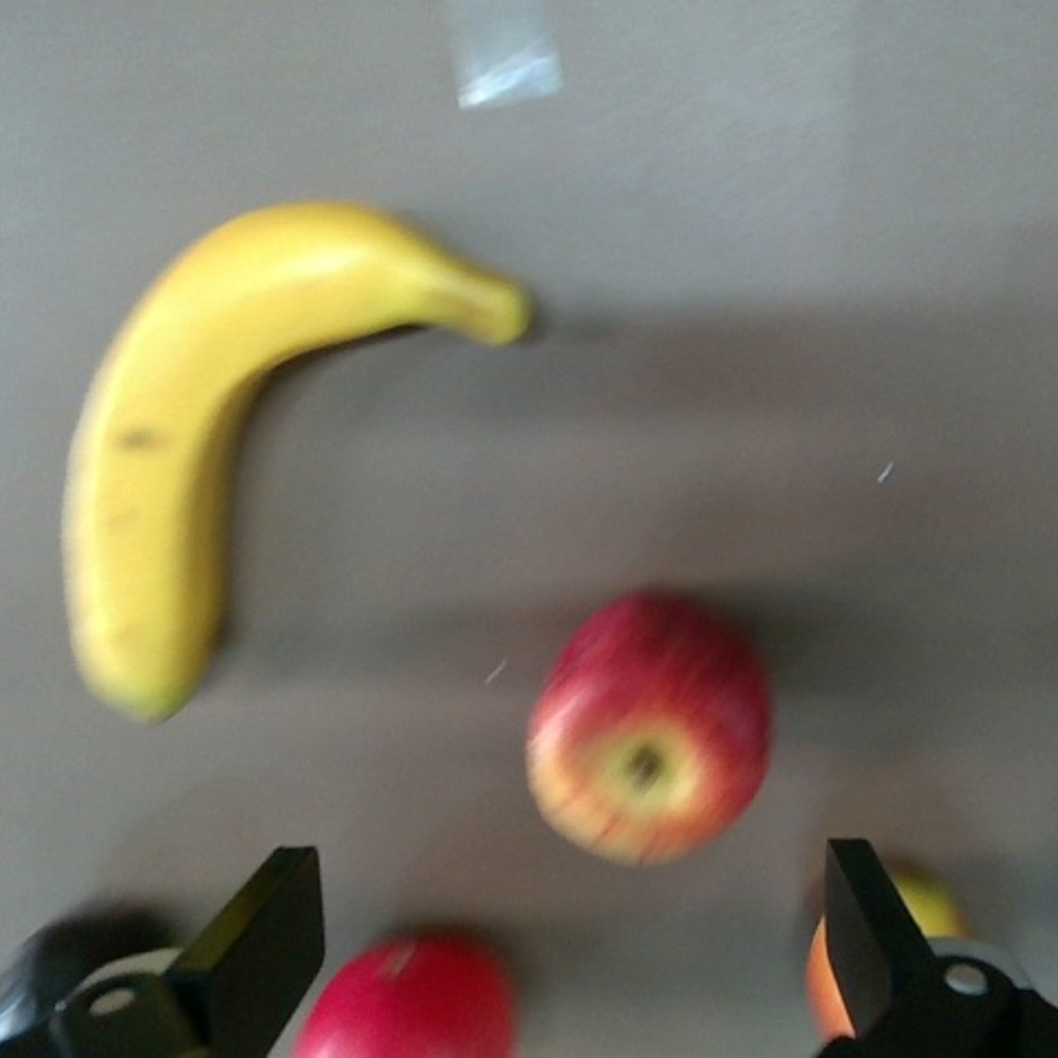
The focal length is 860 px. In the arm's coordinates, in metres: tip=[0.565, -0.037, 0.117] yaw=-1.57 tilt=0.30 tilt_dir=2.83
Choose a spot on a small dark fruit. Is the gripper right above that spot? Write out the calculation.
Small dark fruit: at (67, 959)
Where the gripper would land: (619, 668)
Error right in the picture ≈ -0.209 m
Error up in the picture ≈ -0.136 m
Picture right, in the arm's axes = (cos(yaw), sin(yaw)) = (cos(-1.57), sin(-1.57)) = (0.001, -1.000)
Picture up, in the arm's axes = (-sin(yaw), cos(yaw)) = (1.000, 0.001)
Move = error right × picture right + error up × picture up = -0.209 × (0.001, -1.000) + (-0.136) × (1.000, 0.001) = (-0.136, 0.209) m
New position = tip + move = (0.565, -0.037) + (-0.136, 0.209) = (0.429, 0.172) m
Distance to move = √((-0.136)² + 0.209²) = 0.249 m
Lined up (within 0.02 m)? 0.249 ≥ 0.02, so no
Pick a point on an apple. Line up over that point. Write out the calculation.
Apple: at (649, 754)
Where the gripper would land: (619, 668)
Error right in the picture ≈ 0.008 m
Error up in the picture ≈ -0.019 m
Picture right, in the arm's axes = (cos(yaw), sin(yaw)) = (cos(-1.57), sin(-1.57)) = (0.001, -1.000)
Picture up, in the arm's axes = (-sin(yaw), cos(yaw)) = (1.000, 0.001)
Move = error right × picture right + error up × picture up = 0.008 × (0.001, -1.000) + (-0.019) × (1.000, 0.001) = (-0.019, -0.008) m
New position = tip + move = (0.565, -0.037) + (-0.019, -0.008) = (0.546, -0.045) m
Distance to move = √((-0.019)² + (-0.008)²) = 0.021 m
Lined up already (within 0.02 m)? 0.021 ≥ 0.02, so no
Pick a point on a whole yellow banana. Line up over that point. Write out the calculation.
Whole yellow banana: at (186, 419)
Where the gripper would land: (619, 668)
Error right in the picture ≈ -0.119 m
Error up in the picture ≈ 0.066 m
Picture right, in the arm's axes = (cos(yaw), sin(yaw)) = (cos(-1.57), sin(-1.57)) = (0.001, -1.000)
Picture up, in the arm's axes = (-sin(yaw), cos(yaw)) = (1.000, 0.001)
Move = error right × picture right + error up × picture up = -0.119 × (0.001, -1.000) + 0.066 × (1.000, 0.001) = (0.066, 0.119) m
New position = tip + move = (0.565, -0.037) + (0.066, 0.119) = (0.631, 0.082) m
Distance to move = √(0.066² + 0.119²) = 0.136 m
Lined up already (within 0.02 m)? 0.136 ≥ 0.02, so no
